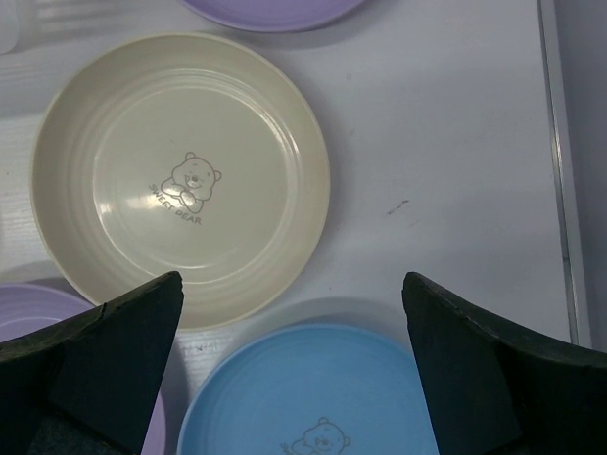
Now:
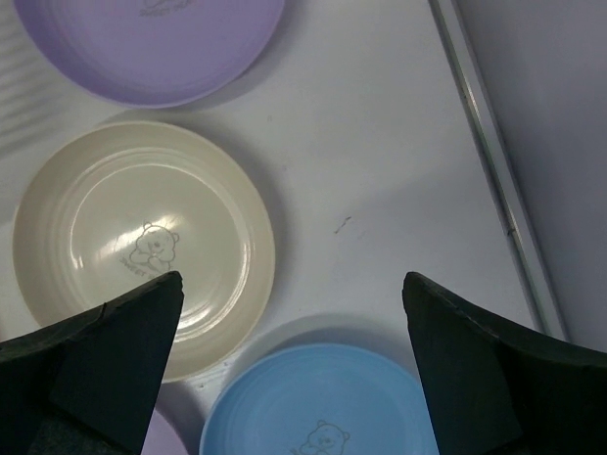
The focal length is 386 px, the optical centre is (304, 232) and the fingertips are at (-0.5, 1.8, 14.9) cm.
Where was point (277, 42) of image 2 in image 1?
[376, 1]
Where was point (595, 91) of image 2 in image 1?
out of view
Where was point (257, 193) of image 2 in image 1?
[325, 148]
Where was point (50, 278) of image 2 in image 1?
[67, 185]
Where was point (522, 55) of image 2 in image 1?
out of view
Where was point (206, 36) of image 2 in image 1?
out of view
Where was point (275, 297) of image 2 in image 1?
[309, 269]
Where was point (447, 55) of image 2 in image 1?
[545, 75]
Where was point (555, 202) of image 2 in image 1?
out of view
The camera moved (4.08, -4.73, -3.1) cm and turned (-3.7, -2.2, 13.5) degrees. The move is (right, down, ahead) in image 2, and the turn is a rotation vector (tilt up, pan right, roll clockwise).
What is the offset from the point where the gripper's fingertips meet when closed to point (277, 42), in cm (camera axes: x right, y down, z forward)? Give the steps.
In image 1: (376, 1)
Lens distortion: small
Corrected for the turn = (376, 1) rotated by (3.7, 2.2, -13.5) degrees = (333, -48)
Shift in y = -48 - 42 = -90 px
Pixels from centre = -48 - 232 = -280 px
Depth = (focal length * move down - pixels from centre * move ahead) / shift = (386 * (-4.73) - (-280) * (-3.1)) / (-90) = (-1825.78 - 868) / (-90) = -2693.78 / (-90) = 29.9 cm
Right of the camera = (x - centre x) * depth / focal length = (277 - 304) * 29.9 / 386 = -2.1 cm
Down from the camera = (y - centre y) * depth / focal length = (42 - 232) * 29.9 / 386 = -14.7 cm
Offset = (right, down, depth) - fingertips = (-2.1, -14.7, 29.9) - (-0.5, 1.8, 14.9) = (-1.6, -16.5, 15.0) cm
Between the fingers? no
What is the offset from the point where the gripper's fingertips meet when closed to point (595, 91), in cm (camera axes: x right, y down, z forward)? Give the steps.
In image 1: out of view, so can't triangulate
Depth by eye ≈ 24.1 cm
Right of the camera ≈ 18.4 cm
Down from the camera ≈ -9.0 cm
Offset = (right, down, depth) - fingertips = (18.4, -9.0, 24.1) - (-0.5, 1.8, 14.9) = (18.9, -10.8, 9.2) cm
Between the fingers? no
